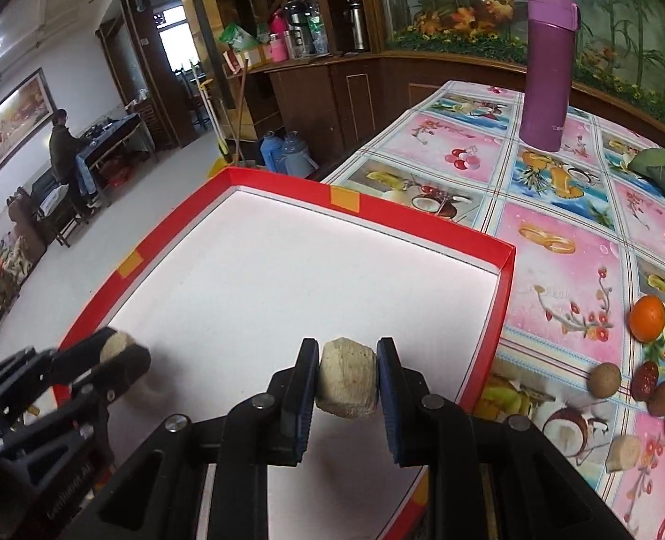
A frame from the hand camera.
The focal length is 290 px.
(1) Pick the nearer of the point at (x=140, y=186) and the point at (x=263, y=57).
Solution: the point at (x=263, y=57)
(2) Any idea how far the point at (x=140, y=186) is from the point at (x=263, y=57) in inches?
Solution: about 81.5 inches
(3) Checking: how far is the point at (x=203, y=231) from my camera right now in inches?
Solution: about 9.7 inches
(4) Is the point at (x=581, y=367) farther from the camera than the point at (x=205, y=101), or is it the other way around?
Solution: the point at (x=205, y=101)
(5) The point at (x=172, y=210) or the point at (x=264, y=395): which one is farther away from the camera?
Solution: the point at (x=172, y=210)
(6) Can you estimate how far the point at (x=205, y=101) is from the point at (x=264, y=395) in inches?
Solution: about 90.5 inches
